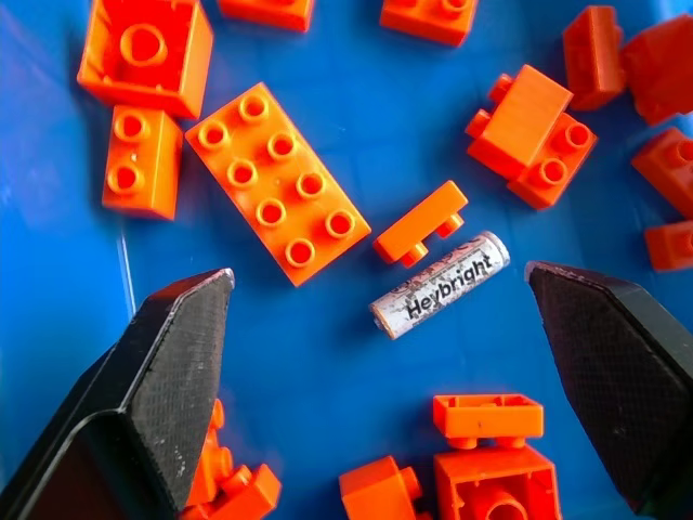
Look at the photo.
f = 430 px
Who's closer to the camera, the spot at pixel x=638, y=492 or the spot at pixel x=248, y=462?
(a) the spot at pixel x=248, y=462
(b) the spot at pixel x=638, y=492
b
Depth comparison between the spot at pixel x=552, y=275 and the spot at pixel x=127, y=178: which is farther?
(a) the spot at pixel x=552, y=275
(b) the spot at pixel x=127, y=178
b
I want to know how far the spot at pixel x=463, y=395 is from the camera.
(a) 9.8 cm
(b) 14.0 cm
b
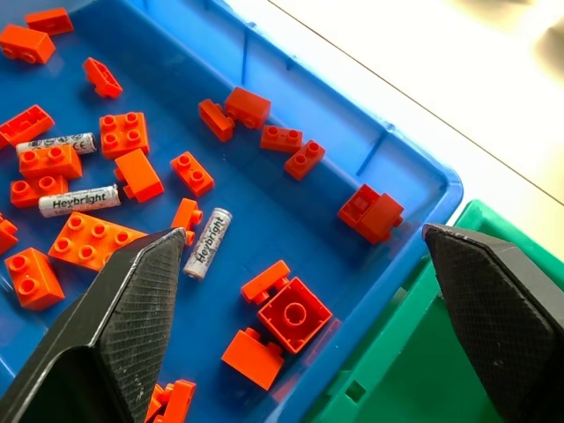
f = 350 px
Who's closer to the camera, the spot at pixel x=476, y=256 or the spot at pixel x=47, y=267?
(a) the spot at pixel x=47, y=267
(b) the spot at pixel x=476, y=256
b
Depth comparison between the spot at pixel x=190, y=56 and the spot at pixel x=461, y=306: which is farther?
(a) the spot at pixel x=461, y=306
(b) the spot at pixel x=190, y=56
b
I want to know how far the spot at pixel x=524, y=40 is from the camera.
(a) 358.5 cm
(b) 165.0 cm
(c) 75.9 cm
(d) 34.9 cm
d
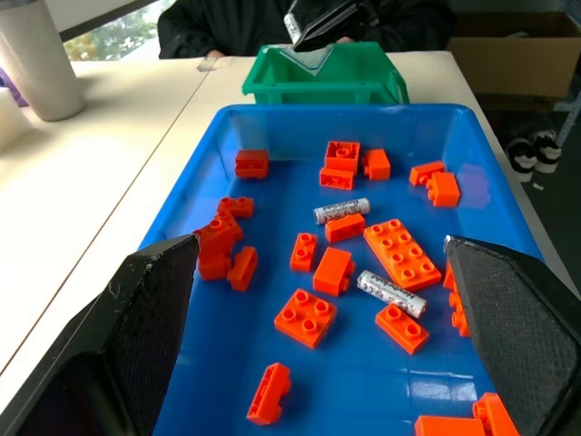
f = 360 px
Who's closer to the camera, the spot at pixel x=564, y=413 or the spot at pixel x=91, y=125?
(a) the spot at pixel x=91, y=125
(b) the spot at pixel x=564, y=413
b
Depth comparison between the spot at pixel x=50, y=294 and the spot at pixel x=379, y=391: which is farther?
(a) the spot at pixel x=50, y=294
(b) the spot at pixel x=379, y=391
a
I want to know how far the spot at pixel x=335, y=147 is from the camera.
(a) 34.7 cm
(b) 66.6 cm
a
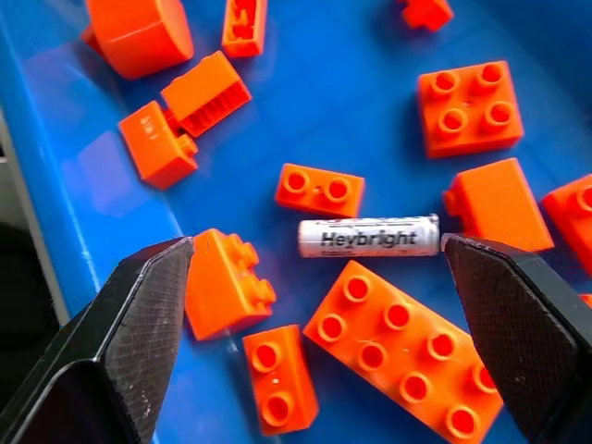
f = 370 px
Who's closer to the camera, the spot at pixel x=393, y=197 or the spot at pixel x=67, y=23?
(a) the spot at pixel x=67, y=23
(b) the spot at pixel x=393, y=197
b
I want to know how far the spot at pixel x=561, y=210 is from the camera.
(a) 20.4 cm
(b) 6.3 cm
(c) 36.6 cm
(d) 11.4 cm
d
